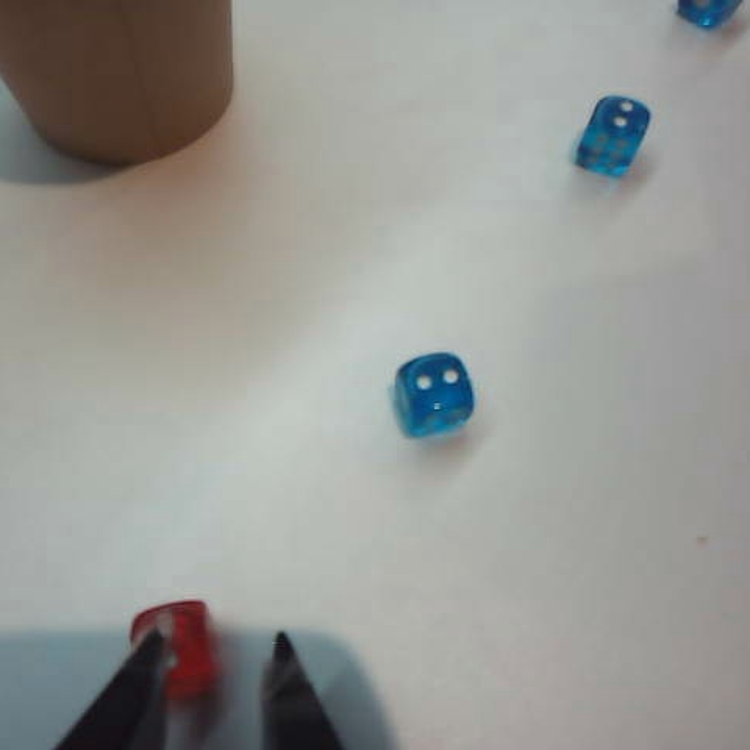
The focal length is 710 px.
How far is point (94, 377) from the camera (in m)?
0.141
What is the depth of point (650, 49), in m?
0.173
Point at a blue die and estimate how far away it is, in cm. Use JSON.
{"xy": [613, 133], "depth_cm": 14.8}
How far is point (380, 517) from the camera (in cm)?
12.5
